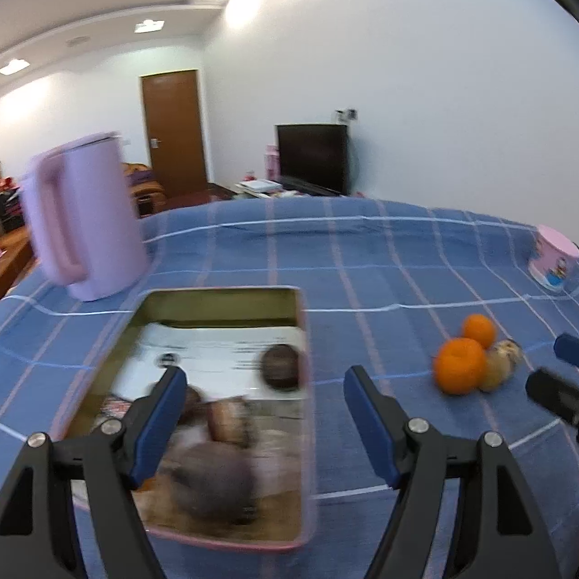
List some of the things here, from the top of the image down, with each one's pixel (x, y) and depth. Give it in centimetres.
- brown wooden door: [171, 100]; 317.3 cm
- black television: [313, 158]; 164.9 cm
- brown leather sofa: [149, 197]; 285.0 cm
- pink bottle: [80, 213]; 27.0 cm
- orange fruit: [479, 328]; 20.3 cm
- rectangular storage box: [219, 337]; 25.7 cm
- dark round fruit: [279, 364]; 19.5 cm
- orange fruit: [460, 366]; 16.8 cm
- dark round fruit: [193, 399]; 17.6 cm
- dark round fruit: [212, 480]; 11.1 cm

